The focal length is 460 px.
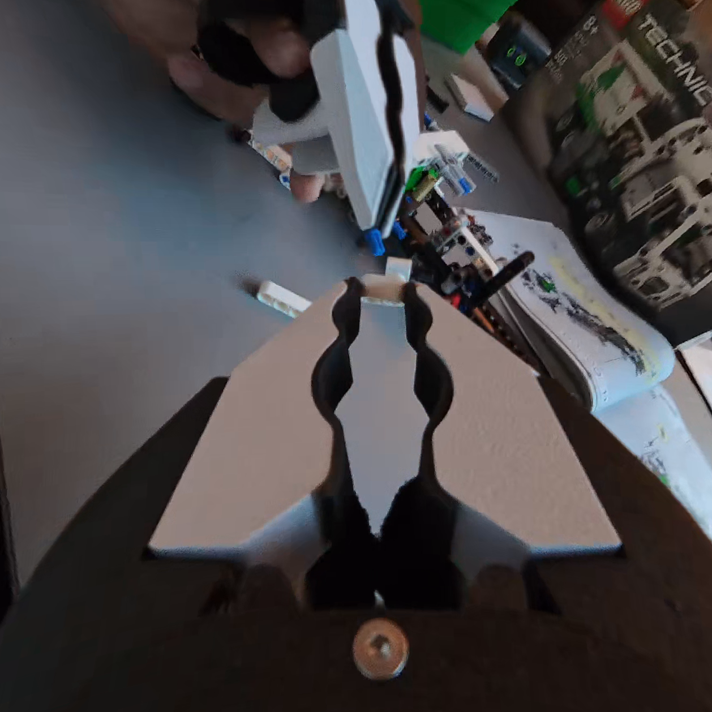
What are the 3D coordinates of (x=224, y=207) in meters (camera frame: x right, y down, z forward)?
(-0.064, -0.076, 0.231)

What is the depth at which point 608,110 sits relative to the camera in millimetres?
446

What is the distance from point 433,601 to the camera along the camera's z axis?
0.598 feet

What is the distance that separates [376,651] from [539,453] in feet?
0.132

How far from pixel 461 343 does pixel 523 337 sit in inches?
9.73

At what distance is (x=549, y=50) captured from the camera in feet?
2.066

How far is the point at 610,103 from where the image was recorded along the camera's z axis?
44.4 cm

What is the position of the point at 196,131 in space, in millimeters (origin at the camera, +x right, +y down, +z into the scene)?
(-83, -121, 245)

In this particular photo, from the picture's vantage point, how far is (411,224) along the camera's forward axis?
25.8 centimetres

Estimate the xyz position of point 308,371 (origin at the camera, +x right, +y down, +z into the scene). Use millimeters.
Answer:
(-9, 3, 97)

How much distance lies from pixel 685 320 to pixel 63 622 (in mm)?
498

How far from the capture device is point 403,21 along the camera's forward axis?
0.649 feet

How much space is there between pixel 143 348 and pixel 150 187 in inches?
3.29

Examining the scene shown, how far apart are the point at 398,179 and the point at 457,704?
157 mm

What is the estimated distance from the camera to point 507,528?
6.5cm

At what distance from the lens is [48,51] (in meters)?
0.216

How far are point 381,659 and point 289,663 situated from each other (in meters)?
0.011

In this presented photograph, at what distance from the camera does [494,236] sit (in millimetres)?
375
